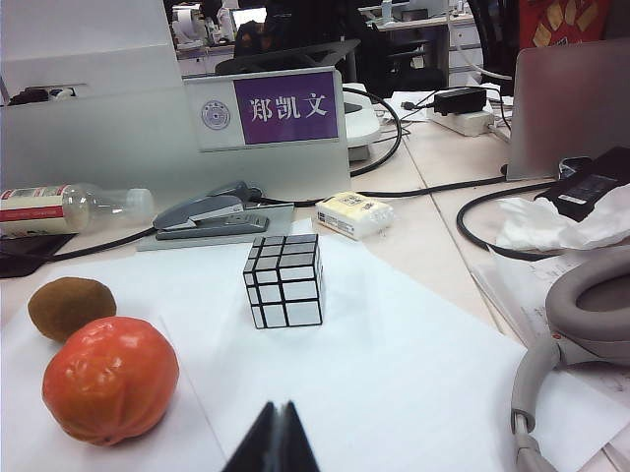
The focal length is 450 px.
From the hand's current position, the tomato at <110, 380> is to the left.
Along the gripper's pointing direction, the tomato at <110, 380> lies ahead of the fingertips by one hundred eleven millimetres.
